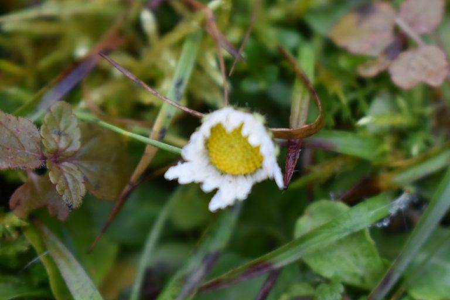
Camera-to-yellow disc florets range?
The camera is separated from the yellow disc florets by 9.1 centimeters.
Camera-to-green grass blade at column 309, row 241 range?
The camera is separated from the green grass blade at column 309, row 241 by 9.3 centimeters.
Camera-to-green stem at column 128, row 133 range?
The camera is separated from the green stem at column 128, row 133 by 9.0 centimeters.
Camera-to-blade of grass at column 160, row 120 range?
The camera is separated from the blade of grass at column 160, row 120 by 9.7 centimeters.
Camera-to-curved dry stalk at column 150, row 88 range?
The camera is separated from the curved dry stalk at column 150, row 88 by 9.2 centimeters.
